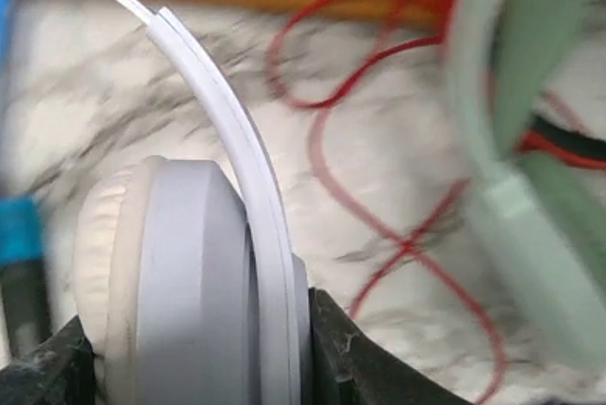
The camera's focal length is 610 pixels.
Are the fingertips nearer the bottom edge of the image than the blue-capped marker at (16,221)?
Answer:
Yes.
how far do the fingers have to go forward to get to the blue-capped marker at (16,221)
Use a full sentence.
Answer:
Counting only the direction the gripper points, the blue-capped marker is ahead of the jaw tips by 13 centimetres.
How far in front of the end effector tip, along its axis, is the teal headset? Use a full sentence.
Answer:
Only counting the approach direction, the teal headset is forward of the fingertip plane by 5 centimetres.
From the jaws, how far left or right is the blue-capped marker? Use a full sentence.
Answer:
I need to move sideways to line up with the blue-capped marker, and the move is 12 centimetres left.
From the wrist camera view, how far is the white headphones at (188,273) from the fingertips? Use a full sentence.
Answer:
From the end effector fingertips to the white headphones at (188,273) it is 5 centimetres.
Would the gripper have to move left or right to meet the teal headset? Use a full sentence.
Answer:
Aligning the TCP with the teal headset requires a shift to the right.
